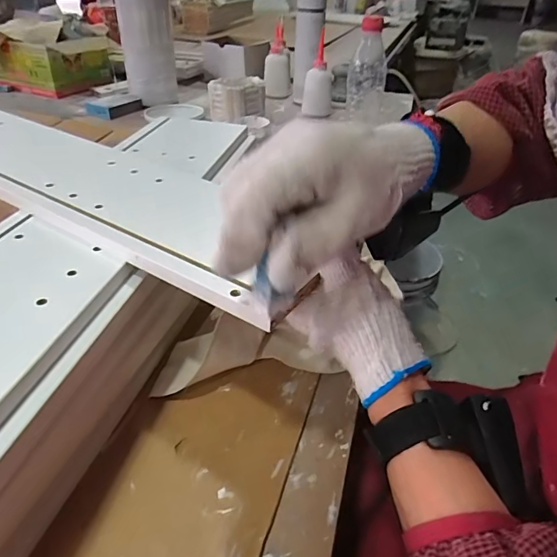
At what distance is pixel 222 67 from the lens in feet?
3.776

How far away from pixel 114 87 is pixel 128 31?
15.6cm

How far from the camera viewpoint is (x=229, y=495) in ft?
0.953

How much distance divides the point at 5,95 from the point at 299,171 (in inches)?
42.79

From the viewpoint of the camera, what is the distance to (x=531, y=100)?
1.029 feet

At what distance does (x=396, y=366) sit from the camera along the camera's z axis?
26.6 cm

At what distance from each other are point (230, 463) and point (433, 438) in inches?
5.54

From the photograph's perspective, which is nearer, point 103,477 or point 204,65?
point 103,477

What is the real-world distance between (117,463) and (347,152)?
9.86 inches

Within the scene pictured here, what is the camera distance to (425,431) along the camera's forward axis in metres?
0.247

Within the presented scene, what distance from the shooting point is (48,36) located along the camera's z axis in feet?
3.327

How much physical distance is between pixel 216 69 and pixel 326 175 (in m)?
1.070

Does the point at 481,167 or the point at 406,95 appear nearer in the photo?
the point at 481,167

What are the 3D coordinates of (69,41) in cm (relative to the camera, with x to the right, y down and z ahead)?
(-46.8, -53.1, 100.2)

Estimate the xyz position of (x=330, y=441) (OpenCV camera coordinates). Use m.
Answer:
(0.038, 0.121, 0.332)

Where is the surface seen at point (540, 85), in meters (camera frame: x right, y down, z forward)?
(0.184, -0.135, 0.313)

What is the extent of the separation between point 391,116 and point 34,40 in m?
0.818

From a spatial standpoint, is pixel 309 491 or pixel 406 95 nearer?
pixel 309 491

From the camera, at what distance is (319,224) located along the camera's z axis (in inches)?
8.71

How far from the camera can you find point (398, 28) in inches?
92.07

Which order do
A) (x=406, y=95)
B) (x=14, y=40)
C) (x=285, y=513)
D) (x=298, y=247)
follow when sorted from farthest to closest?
(x=406, y=95), (x=14, y=40), (x=285, y=513), (x=298, y=247)

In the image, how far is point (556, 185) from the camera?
33.6 cm

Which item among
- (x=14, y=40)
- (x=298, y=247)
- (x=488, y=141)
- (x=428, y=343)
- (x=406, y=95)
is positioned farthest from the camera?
(x=428, y=343)
